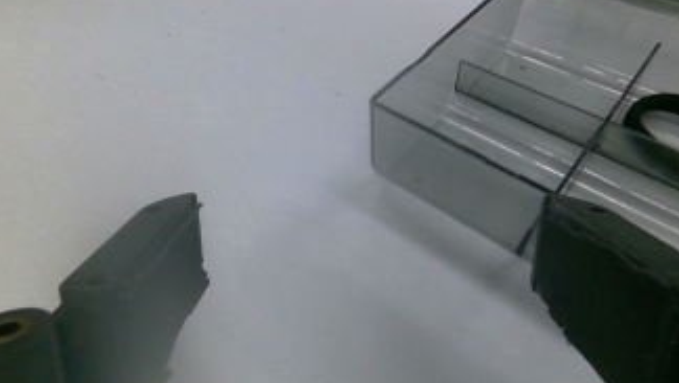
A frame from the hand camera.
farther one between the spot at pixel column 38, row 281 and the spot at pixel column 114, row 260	spot at pixel column 38, row 281
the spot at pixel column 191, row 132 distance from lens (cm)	21
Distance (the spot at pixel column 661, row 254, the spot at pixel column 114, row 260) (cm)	9
